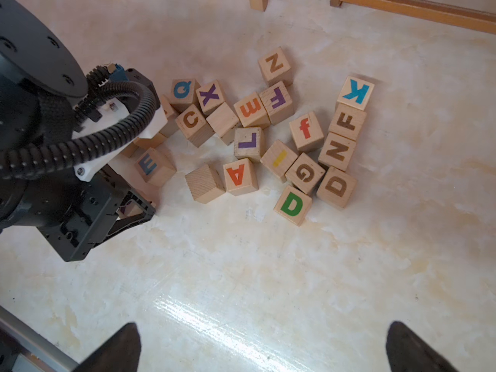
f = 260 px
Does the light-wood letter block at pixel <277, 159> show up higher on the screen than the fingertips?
Yes.
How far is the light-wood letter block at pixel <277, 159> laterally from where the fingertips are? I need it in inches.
0.7 inches right.
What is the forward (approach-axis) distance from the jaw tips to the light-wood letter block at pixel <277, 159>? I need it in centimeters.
Roughly 19.1 centimeters.
